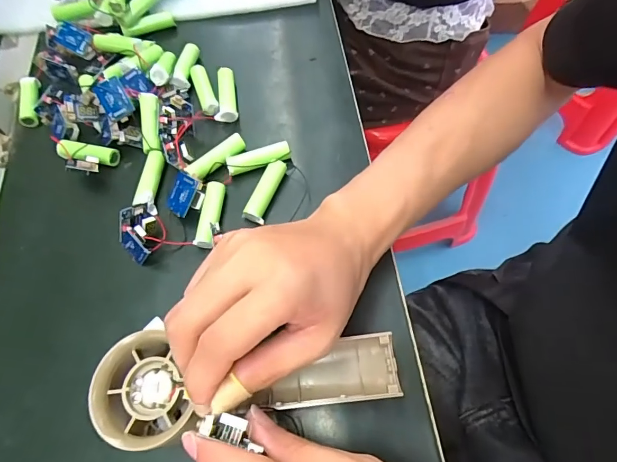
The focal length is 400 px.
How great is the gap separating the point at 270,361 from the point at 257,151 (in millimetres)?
173

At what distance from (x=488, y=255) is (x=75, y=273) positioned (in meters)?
0.553

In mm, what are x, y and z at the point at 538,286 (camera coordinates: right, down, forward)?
(203, 49, 355)

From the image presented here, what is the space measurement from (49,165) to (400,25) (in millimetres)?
454

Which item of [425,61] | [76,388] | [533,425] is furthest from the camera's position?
[425,61]

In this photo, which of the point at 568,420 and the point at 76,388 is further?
the point at 568,420

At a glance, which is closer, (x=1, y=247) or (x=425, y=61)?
(x=1, y=247)

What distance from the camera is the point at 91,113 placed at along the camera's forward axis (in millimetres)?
325

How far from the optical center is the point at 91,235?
0.317 meters

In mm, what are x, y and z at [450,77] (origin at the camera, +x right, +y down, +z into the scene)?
(214, -231, 607)

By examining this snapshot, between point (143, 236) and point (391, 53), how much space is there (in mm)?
447

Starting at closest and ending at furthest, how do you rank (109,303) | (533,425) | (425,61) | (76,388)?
(76,388)
(109,303)
(533,425)
(425,61)

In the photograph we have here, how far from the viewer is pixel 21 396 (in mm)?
262

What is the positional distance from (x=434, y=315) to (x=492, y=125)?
0.217 meters

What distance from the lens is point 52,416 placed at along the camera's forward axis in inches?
10.05

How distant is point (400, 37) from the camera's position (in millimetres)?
549

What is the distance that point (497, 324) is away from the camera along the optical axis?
37.9 centimetres

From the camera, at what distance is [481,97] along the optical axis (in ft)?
0.953

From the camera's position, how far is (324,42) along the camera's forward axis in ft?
1.230

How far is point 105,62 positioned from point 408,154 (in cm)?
30.1

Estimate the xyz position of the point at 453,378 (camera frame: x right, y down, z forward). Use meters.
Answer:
(0.140, 0.143, 0.390)

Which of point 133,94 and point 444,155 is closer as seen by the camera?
point 444,155

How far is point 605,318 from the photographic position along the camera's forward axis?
0.291 meters
